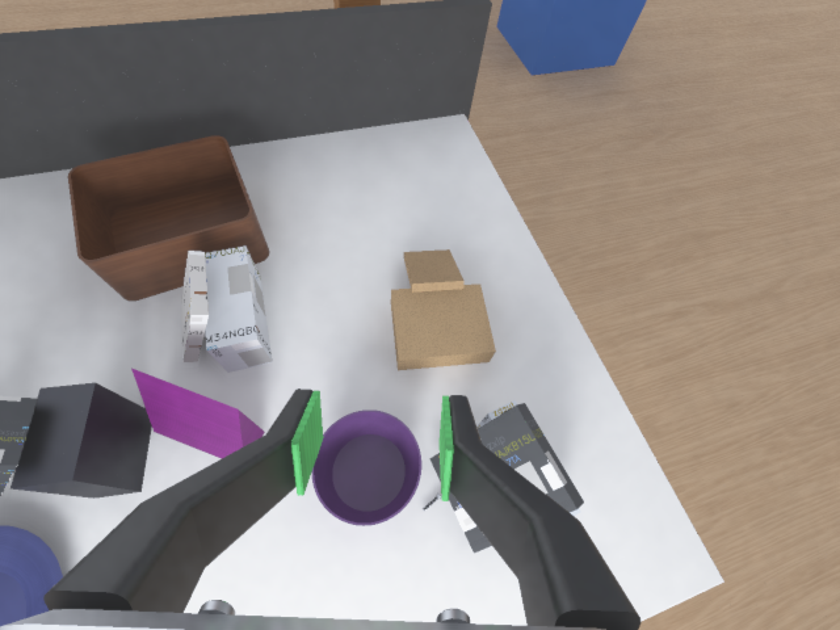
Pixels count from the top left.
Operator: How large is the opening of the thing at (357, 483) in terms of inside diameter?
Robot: 11 cm
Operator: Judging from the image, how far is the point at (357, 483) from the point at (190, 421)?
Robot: 19 cm
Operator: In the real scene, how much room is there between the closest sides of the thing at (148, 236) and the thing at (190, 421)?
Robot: 16 cm
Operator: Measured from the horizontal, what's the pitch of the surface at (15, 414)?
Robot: 40 deg
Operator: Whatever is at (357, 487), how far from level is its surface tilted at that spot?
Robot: 0 deg
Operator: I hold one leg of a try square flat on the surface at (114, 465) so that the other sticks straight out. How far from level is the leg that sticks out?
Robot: 0 deg
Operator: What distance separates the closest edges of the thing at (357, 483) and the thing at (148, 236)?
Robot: 28 cm
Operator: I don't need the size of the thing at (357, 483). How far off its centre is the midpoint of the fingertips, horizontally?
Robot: 3 cm
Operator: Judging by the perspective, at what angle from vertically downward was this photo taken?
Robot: 29 deg
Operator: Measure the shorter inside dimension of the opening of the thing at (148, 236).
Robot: 16 cm
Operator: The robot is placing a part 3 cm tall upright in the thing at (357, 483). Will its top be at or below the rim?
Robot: yes
